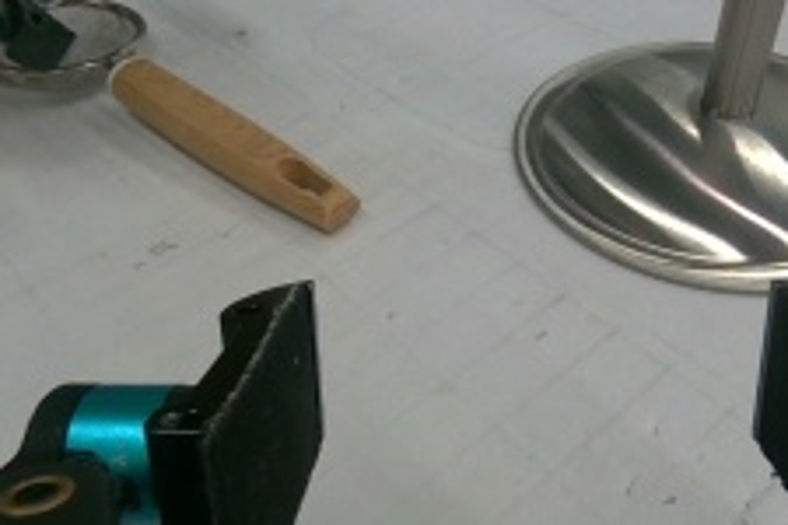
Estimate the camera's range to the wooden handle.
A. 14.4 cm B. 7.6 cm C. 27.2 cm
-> C.
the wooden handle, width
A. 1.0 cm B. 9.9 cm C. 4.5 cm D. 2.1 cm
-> D.
